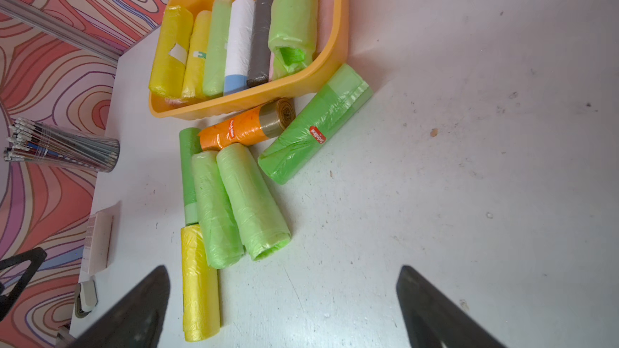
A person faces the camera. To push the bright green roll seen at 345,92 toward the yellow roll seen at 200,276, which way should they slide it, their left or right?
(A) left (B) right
B
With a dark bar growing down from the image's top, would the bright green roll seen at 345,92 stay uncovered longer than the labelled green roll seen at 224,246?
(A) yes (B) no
B
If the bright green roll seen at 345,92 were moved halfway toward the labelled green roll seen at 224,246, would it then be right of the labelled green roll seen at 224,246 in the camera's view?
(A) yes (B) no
A
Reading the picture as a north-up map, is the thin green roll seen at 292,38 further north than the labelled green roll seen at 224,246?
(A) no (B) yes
B
